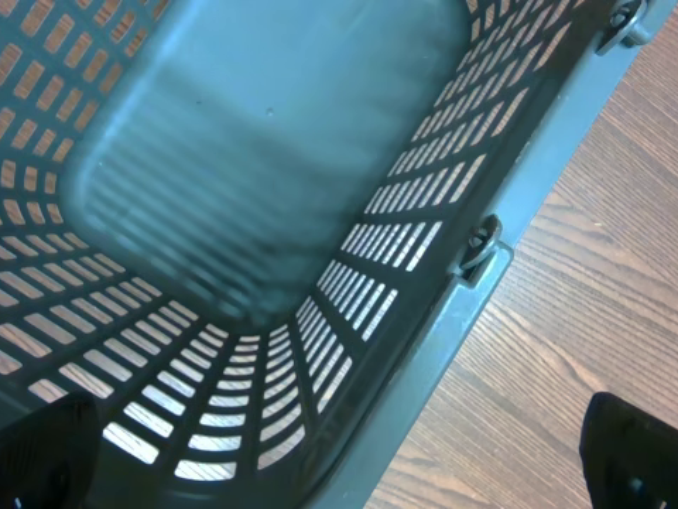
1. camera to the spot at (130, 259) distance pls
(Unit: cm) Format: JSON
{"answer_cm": 39.4}
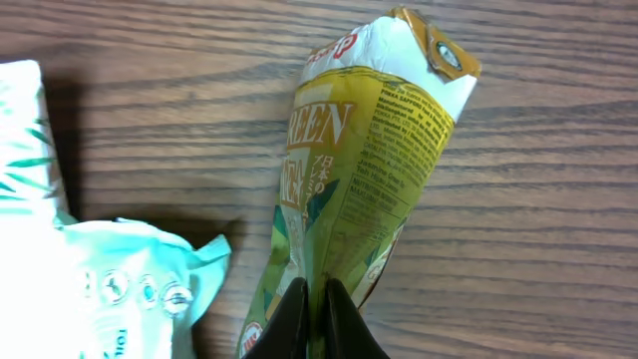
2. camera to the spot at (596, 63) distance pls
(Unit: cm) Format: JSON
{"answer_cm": 14.1}
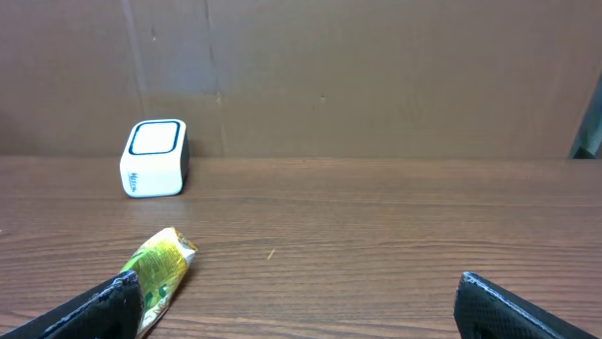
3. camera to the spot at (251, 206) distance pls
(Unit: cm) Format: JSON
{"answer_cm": 48.4}
